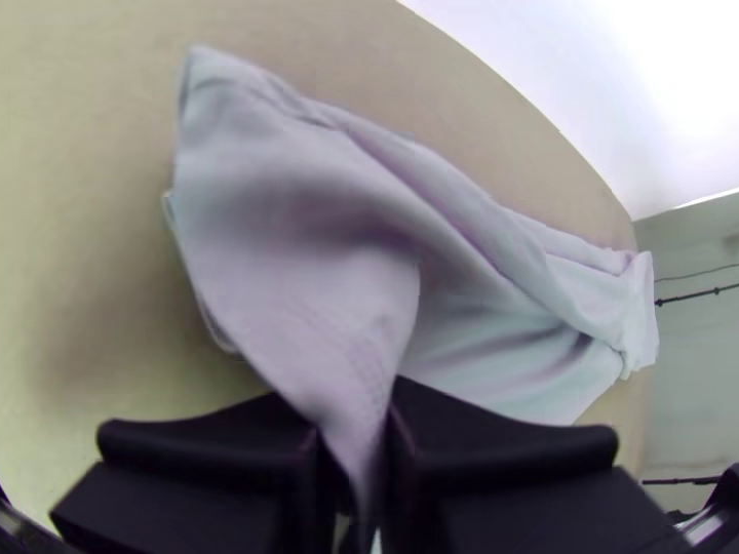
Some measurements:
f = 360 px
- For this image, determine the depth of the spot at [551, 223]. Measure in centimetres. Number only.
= 29.0
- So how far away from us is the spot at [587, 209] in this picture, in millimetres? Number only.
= 390
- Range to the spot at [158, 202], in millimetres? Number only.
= 100
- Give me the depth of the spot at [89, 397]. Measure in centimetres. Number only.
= 7.5
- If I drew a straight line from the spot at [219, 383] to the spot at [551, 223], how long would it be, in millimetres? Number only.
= 296
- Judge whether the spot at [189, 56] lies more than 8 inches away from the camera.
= No.
